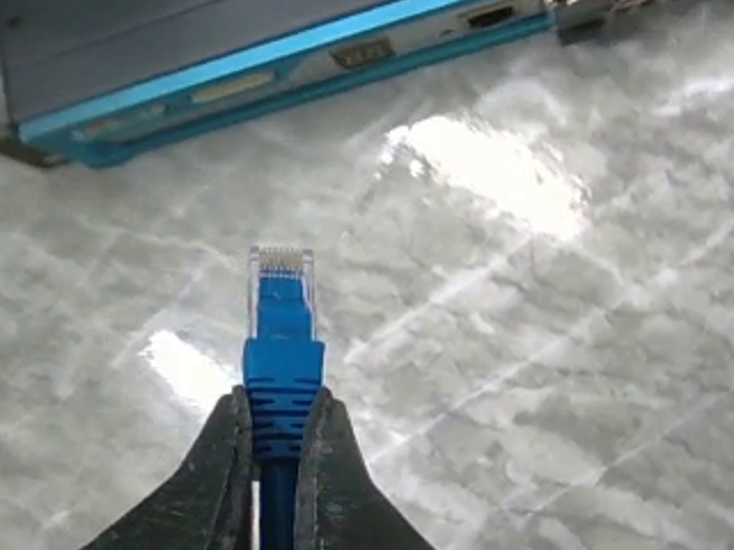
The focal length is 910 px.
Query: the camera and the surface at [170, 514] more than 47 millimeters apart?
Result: yep
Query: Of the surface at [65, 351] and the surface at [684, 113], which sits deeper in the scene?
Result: surface at [65, 351]
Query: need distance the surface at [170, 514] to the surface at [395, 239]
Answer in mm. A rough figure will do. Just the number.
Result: 179
